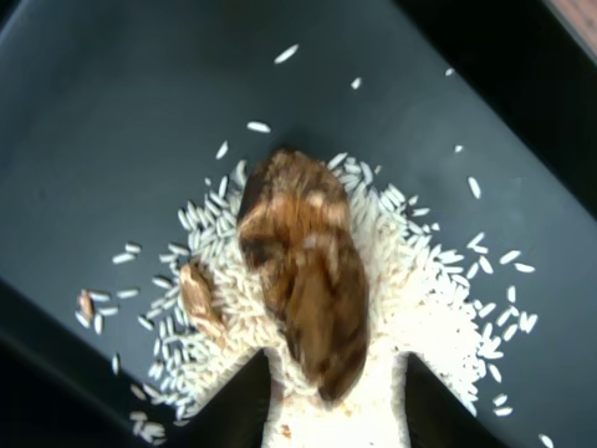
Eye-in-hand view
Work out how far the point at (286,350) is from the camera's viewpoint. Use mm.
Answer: approx. 130 millimetres
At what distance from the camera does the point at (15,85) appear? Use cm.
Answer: approx. 12.4 centimetres
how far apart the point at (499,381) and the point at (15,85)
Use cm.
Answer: approx. 17.7 centimetres
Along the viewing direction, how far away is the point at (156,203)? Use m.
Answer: approx. 0.128 metres
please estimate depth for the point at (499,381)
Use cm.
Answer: approx. 13.1 centimetres
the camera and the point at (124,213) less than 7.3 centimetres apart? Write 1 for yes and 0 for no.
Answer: 0
